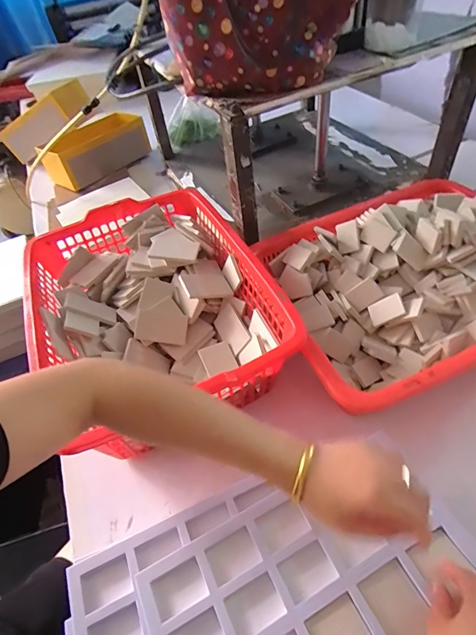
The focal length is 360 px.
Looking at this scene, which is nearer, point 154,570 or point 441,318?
point 154,570

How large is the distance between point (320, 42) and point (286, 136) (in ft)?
1.743

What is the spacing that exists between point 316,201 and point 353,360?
394mm

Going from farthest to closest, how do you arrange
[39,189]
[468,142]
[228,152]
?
[39,189] > [468,142] > [228,152]

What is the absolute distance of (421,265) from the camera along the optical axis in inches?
23.25

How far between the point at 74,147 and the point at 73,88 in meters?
0.206

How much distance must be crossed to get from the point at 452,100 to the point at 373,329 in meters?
0.475

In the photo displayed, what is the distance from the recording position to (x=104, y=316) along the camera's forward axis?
0.642 meters

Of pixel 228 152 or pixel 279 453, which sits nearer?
pixel 279 453

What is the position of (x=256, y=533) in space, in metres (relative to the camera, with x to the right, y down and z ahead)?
(0.022, 0.250, 0.425)

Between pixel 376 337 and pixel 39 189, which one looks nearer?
pixel 376 337

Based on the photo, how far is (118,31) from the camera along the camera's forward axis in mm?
1884

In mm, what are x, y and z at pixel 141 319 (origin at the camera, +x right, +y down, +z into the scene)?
(-171, 4, 643)

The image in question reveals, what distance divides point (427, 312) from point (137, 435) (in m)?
0.469

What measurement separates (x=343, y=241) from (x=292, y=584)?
0.508 m

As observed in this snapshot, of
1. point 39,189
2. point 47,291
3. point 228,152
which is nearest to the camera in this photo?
point 228,152

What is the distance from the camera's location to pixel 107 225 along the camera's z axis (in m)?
0.742

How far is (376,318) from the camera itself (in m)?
0.599

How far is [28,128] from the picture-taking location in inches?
45.71

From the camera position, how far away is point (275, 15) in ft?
1.578

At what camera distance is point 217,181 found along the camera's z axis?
980 mm

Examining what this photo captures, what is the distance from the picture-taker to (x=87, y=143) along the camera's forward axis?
105.1cm

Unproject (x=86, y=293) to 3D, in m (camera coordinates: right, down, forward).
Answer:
(-0.288, -0.045, 0.687)
